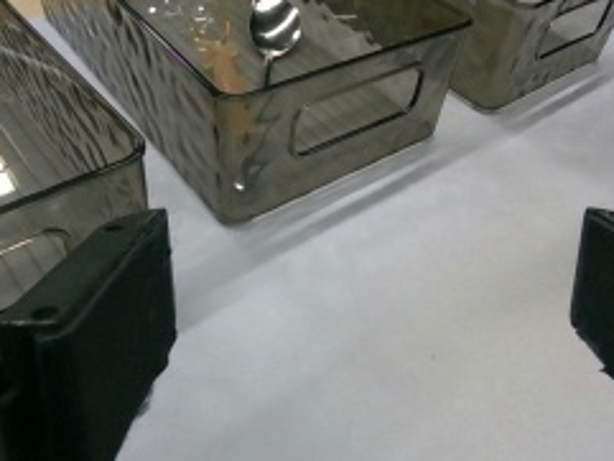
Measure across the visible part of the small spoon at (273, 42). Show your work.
Real span ≈ 3.0 cm
Endpoints: (253, 42), (296, 42)
Span in pixels = 296 - 253 = 43 px
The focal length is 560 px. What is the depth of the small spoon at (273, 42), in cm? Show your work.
Distance = focal length × real span / span in pixels = 560 × 3.0 / 43 = 39.1 cm
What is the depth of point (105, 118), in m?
0.207
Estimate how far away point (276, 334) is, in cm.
23.0
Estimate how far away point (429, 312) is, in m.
0.247
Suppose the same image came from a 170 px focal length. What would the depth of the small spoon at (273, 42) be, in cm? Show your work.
Distance = focal length × real span / span in pixels = 170 × 3.0 / 43 = 11.9 cm
